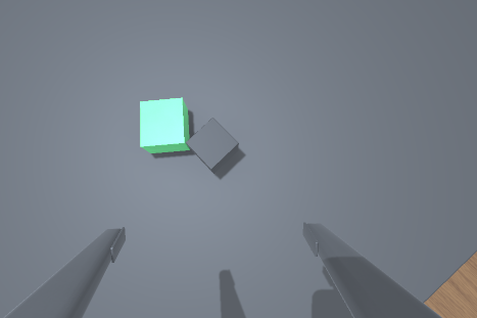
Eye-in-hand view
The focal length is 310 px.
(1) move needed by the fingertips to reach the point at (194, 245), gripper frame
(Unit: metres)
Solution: The fingertips need to go 0.020 m left, 0.114 m down and 0.176 m forward.
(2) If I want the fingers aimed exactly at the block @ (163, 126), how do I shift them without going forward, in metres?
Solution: I'd say 0.052 m left and 0.014 m up.
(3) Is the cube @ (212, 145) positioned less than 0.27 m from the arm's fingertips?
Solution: Yes.
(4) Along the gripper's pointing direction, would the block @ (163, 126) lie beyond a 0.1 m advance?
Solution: Yes.
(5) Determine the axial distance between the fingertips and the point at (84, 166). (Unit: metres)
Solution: 0.224 m along the approach axis.
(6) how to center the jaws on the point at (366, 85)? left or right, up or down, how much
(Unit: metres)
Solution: Shift it 0.184 m right and 0.056 m up.
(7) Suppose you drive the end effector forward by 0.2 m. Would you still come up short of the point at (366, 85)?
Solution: Yes.
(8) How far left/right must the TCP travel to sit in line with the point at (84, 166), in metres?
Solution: About 0.152 m left, I think.
